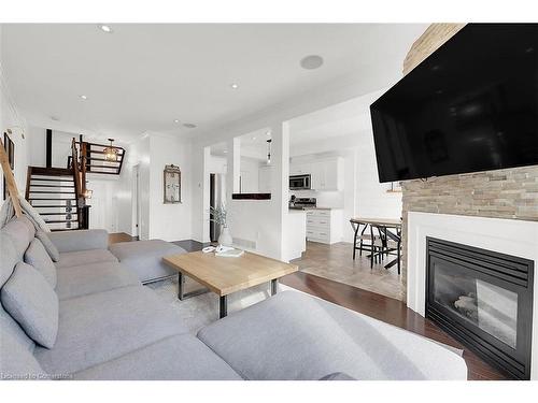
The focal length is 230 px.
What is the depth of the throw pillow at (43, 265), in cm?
163.0
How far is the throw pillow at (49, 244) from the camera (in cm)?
224.2
